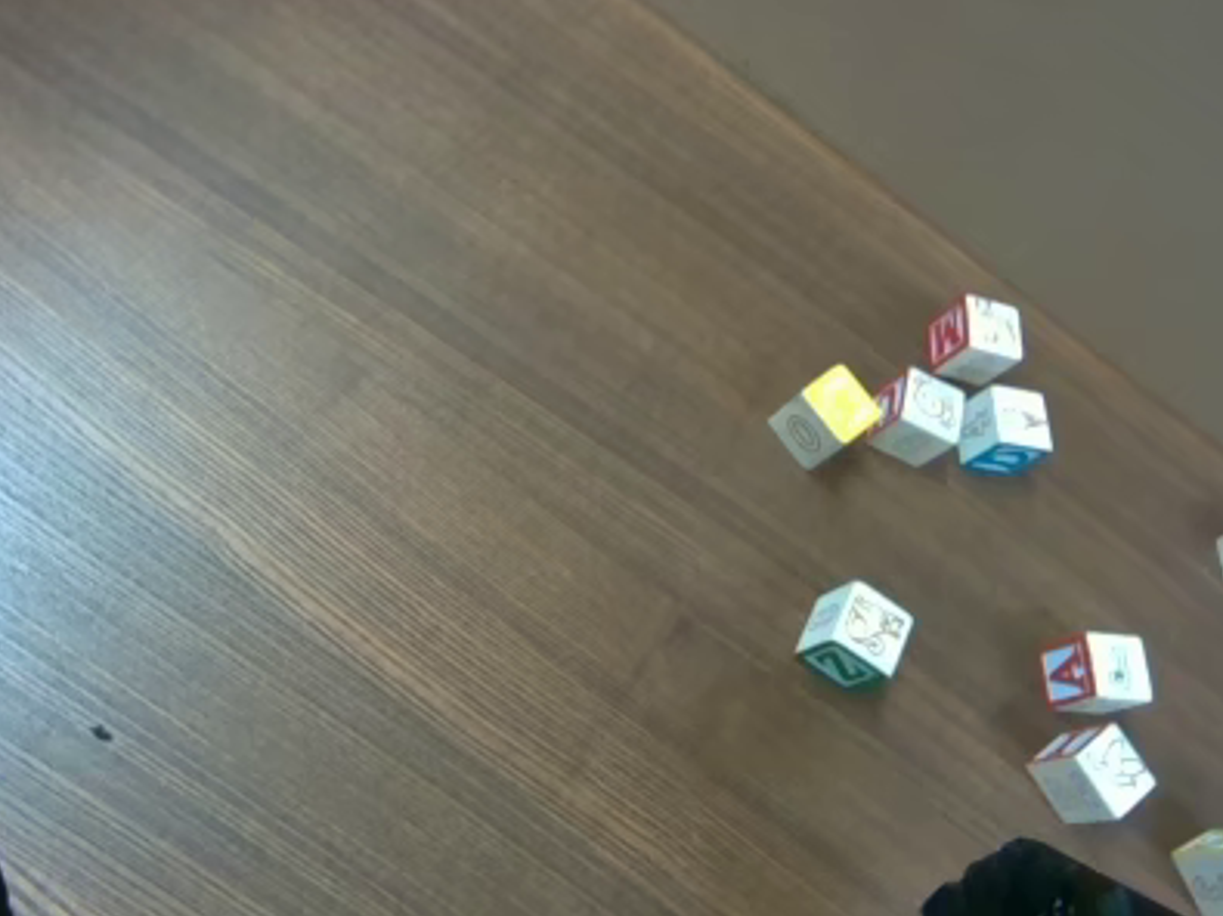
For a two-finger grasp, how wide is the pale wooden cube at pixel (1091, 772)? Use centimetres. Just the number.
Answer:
4.0
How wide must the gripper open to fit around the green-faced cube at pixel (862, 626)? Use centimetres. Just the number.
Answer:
3.9
